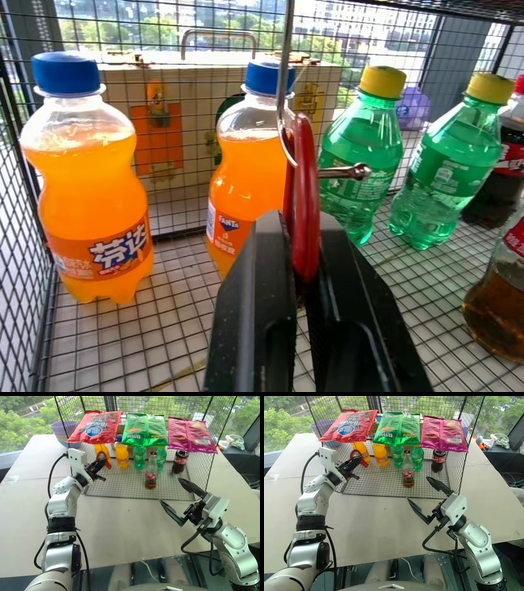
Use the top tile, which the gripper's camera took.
Q: Can you measure the red bottle opener at pixel 303,188 to the surface at 376,248?
A: 275 mm.
Q: Where along the depth axis is the red bottle opener at pixel 303,188, counting from the camera?
A: 67 mm.
Q: Which is the closer of the two, the surface at 376,248 or the surface at 122,315?
A: The surface at 122,315.
Q: Farther one, the surface at 209,153 or the surface at 35,373?
A: The surface at 209,153.
Q: What's the depth to the surface at 446,348?
A: 227 mm.
Q: The surface at 35,373 to the surface at 221,87, how far?
A: 267 mm.
Q: Say whether the surface at 221,87 is located less than 590 mm from the camera that shot this. True or false?
A: True.
Q: I need to know if the surface at 465,287 is closer than 380 mm to the camera. True or false?
A: True.
